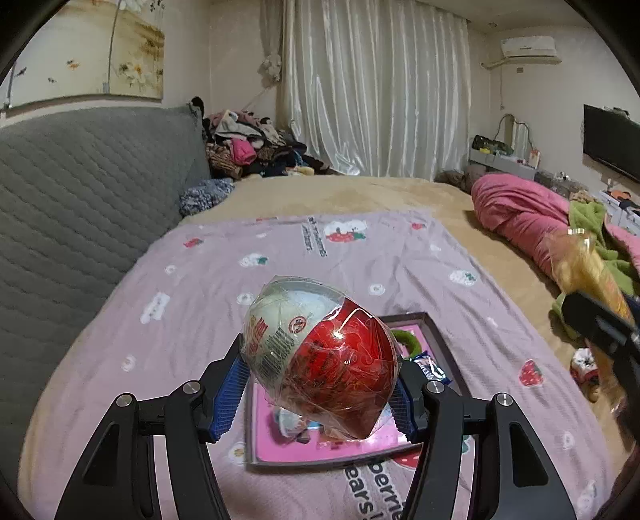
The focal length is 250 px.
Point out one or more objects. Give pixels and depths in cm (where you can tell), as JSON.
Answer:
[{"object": "grey quilted headboard", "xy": [80, 208]}, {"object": "pink tray", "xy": [440, 344], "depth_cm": 36.5}, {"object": "blue wrapped sweet", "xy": [430, 366], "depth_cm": 32.0}, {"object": "green ring", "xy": [408, 340]}]

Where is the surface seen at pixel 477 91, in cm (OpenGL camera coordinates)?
(196.3, 222.7, -190.2)

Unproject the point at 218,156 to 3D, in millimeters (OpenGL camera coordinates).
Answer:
(-655, 787, -1425)

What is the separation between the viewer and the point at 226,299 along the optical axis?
487 mm

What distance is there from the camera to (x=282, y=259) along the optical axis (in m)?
0.610

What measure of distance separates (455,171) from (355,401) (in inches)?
70.34

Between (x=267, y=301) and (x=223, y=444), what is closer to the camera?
(x=267, y=301)

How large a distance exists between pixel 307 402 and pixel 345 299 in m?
0.039

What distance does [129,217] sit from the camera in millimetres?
654

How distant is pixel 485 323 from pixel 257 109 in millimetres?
2547

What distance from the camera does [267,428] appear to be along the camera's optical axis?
279 millimetres

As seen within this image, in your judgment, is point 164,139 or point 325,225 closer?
point 325,225

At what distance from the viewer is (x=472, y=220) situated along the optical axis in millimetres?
871

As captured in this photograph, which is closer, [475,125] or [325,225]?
[325,225]

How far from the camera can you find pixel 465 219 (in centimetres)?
87.4

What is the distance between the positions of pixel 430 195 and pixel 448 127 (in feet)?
6.281

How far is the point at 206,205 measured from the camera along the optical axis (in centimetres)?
102.7

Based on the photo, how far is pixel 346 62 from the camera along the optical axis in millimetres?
1720
